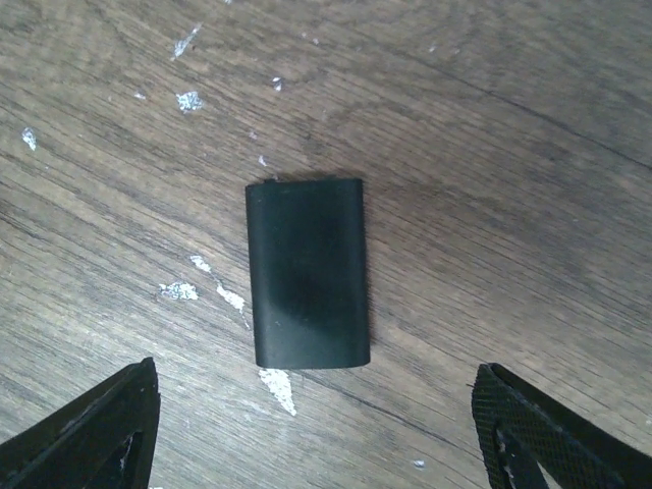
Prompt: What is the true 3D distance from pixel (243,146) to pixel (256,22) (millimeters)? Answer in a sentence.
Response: The straight-line distance between pixel (243,146) and pixel (256,22) is 40 mm.

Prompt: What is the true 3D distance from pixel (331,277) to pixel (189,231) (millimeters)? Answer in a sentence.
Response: The straight-line distance between pixel (331,277) and pixel (189,231) is 54 mm.

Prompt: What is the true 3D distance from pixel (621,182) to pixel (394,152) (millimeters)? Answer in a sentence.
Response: The straight-line distance between pixel (621,182) and pixel (394,152) is 71 mm.

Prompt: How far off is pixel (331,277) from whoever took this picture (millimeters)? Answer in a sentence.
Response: Along the camera's viewing axis, pixel (331,277) is 130 mm out.

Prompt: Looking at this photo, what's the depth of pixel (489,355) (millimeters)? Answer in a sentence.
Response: The depth of pixel (489,355) is 135 mm.

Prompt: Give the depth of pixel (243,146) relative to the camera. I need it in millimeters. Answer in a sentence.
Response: Pixel (243,146) sits 135 mm from the camera.

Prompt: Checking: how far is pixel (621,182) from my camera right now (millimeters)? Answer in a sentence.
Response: Looking through the camera, pixel (621,182) is about 122 mm away.

